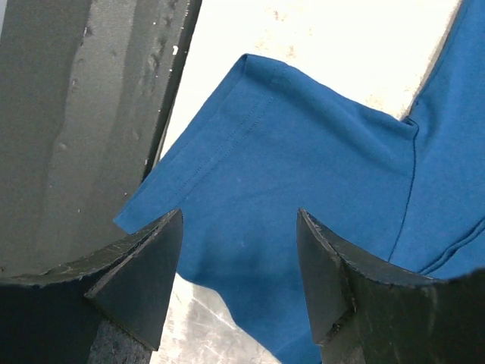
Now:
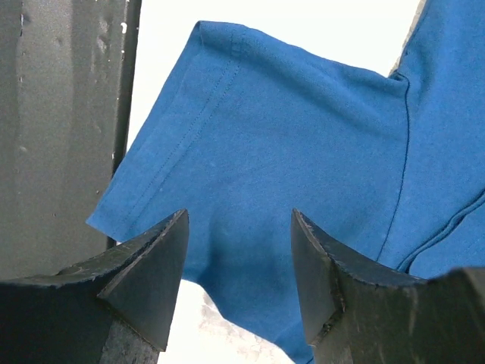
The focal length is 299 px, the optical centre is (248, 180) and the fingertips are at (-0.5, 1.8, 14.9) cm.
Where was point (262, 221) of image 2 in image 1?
[278, 236]
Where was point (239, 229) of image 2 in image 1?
[256, 242]
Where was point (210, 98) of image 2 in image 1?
[245, 120]
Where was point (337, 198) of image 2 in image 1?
[347, 222]
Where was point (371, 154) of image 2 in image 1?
[381, 186]
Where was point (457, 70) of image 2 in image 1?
[458, 122]
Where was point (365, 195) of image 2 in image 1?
[372, 221]
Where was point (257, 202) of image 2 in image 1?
[275, 219]
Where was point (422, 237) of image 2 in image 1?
[419, 266]
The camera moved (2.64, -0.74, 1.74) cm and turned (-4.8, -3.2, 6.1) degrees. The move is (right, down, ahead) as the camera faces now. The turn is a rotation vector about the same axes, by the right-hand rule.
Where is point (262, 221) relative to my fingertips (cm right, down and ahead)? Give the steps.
In image 1: (278, 236)
Lens distortion: small
Corrected for the turn = (278, 236) rotated by (4.8, 3.2, -6.1) degrees = (299, 206)
Disparity in x = 299 - 262 = 37 px
Pixels from centre = 299 - 248 = 51 px
Depth = (focal length * move right - pixels from centre * move ahead) / disparity = (299 * 2.64 - 51 * 1.74) / 37 = (789.36 - 88.74) / 37 = 700.62 / 37 = 18.9 cm
Right of the camera = (x - centre x) * depth / focal length = (262 - 248) * 18.9 / 299 = 0.9 cm
Down from the camera = (y - centre y) * depth / focal length = (221 - 180) * 18.9 / 299 = 2.6 cm
From the fingertips = (right, down, depth) - fingertips = (0.9, 2.6, 18.9) - (-0.5, 1.8, 14.9) = (1.4, 0.8, 4.0) cm
Would closing now pinch that exact spot? no
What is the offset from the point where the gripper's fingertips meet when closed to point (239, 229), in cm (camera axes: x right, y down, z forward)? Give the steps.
In image 1: (256, 242)
Lens distortion: small
Corrected for the turn = (256, 242) rotated by (4.8, 3.2, -6.1) degrees = (278, 214)
Disparity in x = 278 - 239 = 39 px
Pixels from centre = 278 - 248 = 30 px
Depth = (focal length * move right - pixels from centre * move ahead) / disparity = (299 * 2.64 - 30 * 1.74) / 39 = (789.36 - 52.2) / 39 = 737.16 / 39 = 18.9 cm
Right of the camera = (x - centre x) * depth / focal length = (239 - 248) * 18.9 / 299 = -0.6 cm
Down from the camera = (y - centre y) * depth / focal length = (229 - 180) * 18.9 / 299 = 3.1 cm
From the fingertips = (right, down, depth) - fingertips = (-0.6, 3.1, 18.9) - (-0.5, 1.8, 14.9) = (-0.1, 1.3, 4.0) cm
Would closing now pinch that exact spot? no
